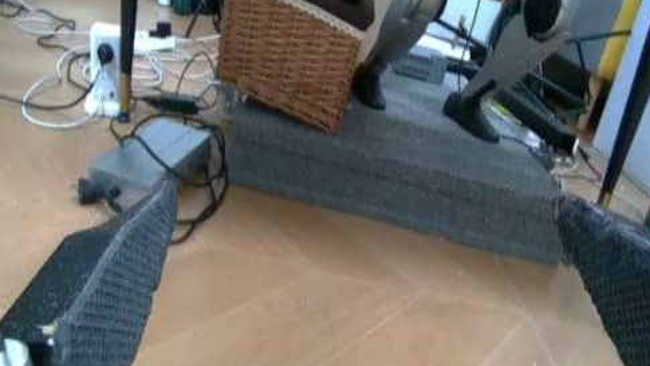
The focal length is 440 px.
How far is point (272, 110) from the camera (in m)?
0.978
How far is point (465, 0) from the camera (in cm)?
226.8
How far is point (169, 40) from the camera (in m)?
1.643
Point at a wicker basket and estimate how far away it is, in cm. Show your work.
Position in the image: (287, 54)
Edges: (223, 24), (350, 82)
Size in the image = √((350 - 223)² + (82 - 24)²) = 140 px
True size ≈ 28.5 cm
Distance from the camera = focal length · true size / size in the image = 440 · 28.5 / 140 = 89.6 cm
